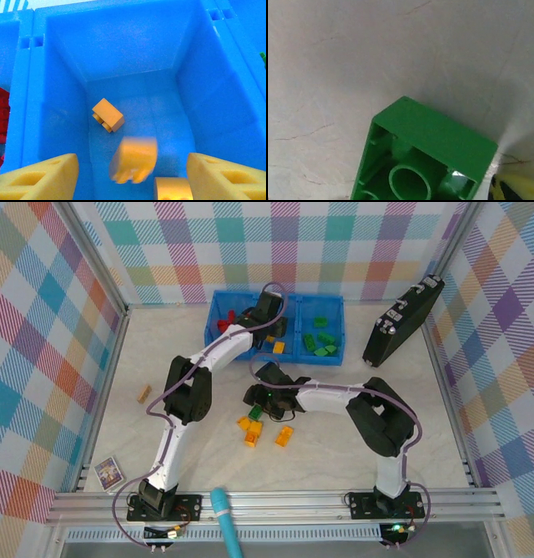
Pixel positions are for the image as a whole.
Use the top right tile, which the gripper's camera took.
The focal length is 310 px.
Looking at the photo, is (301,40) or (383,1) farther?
(301,40)

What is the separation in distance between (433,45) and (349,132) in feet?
0.169

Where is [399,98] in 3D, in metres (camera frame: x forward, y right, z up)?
(0.098, -0.001, 0.001)

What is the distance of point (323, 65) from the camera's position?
0.119 m

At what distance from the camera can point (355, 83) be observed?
0.115 meters

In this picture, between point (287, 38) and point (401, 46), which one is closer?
point (401, 46)

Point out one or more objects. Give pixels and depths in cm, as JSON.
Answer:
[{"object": "green brick", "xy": [420, 187], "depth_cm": 9.4}]

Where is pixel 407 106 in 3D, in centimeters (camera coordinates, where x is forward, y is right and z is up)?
(9.6, 0.2, -0.2)

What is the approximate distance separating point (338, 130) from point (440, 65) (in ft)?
0.176

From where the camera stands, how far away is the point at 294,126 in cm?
14.1

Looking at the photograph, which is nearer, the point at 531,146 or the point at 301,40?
the point at 531,146

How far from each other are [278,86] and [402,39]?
0.068 m

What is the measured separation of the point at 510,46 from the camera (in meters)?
0.085

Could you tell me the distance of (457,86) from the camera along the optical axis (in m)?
0.097

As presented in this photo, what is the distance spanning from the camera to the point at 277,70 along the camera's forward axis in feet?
0.438

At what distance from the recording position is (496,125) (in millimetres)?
95

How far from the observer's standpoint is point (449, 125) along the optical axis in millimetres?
94

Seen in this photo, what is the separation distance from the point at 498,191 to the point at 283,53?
0.314 feet
